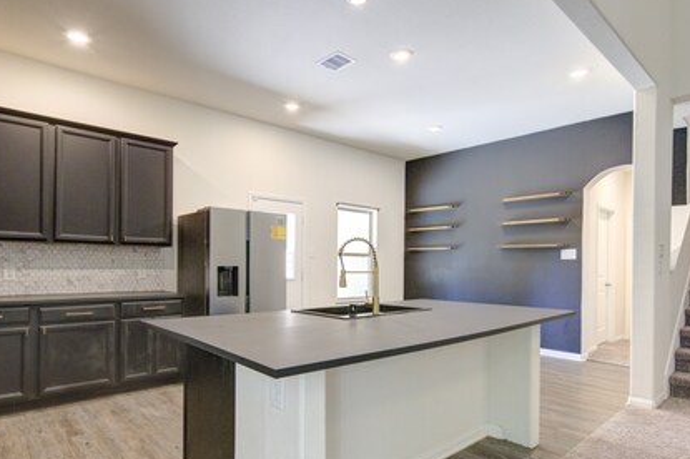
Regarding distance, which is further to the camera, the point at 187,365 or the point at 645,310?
the point at 645,310

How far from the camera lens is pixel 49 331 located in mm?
3341

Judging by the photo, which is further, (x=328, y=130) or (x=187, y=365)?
(x=328, y=130)

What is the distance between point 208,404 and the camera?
2.00 metres

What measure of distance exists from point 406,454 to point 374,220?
191 inches

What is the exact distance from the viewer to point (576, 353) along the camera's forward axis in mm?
5422

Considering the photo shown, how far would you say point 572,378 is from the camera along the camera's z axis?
14.8ft

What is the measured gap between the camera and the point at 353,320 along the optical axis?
92.4 inches

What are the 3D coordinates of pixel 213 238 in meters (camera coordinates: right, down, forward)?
(-1.24, 0.10, 4.12)

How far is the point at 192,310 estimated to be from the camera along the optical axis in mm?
4188

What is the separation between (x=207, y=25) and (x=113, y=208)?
1.80m

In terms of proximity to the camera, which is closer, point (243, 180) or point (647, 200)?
point (647, 200)

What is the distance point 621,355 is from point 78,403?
5999 millimetres

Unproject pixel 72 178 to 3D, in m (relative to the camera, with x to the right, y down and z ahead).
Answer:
(-2.34, -0.42, 3.74)

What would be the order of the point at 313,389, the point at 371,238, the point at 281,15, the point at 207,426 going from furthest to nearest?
1. the point at 371,238
2. the point at 281,15
3. the point at 207,426
4. the point at 313,389

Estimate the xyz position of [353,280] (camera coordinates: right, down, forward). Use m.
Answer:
(0.11, 0.84, 7.18)

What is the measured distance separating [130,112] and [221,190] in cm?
120

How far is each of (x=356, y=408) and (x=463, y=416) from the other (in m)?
1.00

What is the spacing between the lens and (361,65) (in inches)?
156

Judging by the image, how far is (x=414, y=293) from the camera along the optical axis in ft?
23.8

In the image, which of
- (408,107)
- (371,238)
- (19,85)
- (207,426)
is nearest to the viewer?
(207,426)

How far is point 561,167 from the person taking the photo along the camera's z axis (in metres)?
5.76

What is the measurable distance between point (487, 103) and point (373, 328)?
3.67 metres
